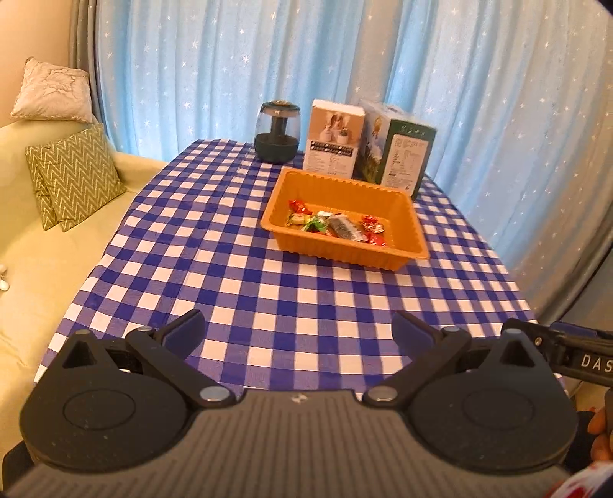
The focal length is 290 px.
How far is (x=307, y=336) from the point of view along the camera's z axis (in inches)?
13.96

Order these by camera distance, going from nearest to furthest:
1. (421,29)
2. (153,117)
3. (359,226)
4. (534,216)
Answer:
1. (359,226)
2. (421,29)
3. (534,216)
4. (153,117)

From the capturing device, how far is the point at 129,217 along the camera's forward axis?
1.582ft

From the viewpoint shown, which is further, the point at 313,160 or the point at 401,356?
the point at 313,160

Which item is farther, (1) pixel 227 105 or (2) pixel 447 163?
(1) pixel 227 105

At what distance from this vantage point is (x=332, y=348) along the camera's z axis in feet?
1.132

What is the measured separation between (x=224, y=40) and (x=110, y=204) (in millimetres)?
838

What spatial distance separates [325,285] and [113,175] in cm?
115.9

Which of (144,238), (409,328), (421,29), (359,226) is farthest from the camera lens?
(421,29)

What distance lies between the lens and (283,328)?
360 millimetres

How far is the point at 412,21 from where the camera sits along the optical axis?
0.675m

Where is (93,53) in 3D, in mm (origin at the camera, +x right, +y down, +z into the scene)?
(-1025, -947, 901)

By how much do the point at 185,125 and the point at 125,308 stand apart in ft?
3.230

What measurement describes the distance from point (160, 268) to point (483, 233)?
3.676 feet

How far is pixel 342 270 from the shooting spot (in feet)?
1.530

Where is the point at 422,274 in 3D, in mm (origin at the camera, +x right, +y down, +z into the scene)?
(224, 58, 482)

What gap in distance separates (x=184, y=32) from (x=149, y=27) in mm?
232

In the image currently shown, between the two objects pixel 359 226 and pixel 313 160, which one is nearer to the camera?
pixel 359 226

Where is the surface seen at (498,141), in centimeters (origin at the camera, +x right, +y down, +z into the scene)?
(71.0, -36.1, 78.8)

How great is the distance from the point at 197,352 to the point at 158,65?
1.226 m

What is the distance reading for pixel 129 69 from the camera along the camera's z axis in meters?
0.981

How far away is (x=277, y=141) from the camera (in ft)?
2.458

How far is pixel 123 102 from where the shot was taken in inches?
43.03
